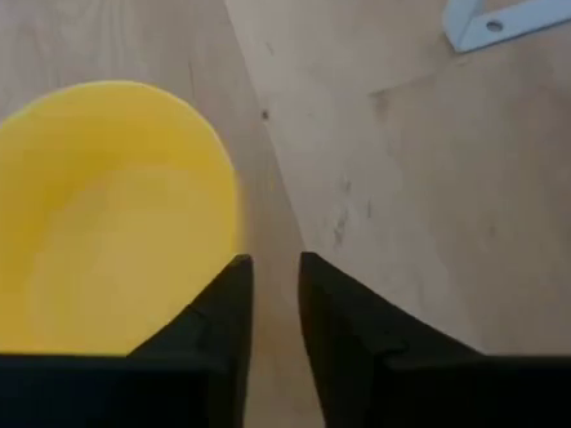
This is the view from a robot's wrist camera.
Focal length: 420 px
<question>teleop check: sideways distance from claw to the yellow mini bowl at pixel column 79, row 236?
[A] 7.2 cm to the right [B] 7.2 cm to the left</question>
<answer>B</answer>
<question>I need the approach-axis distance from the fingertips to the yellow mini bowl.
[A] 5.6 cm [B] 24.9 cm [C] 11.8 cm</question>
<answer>A</answer>
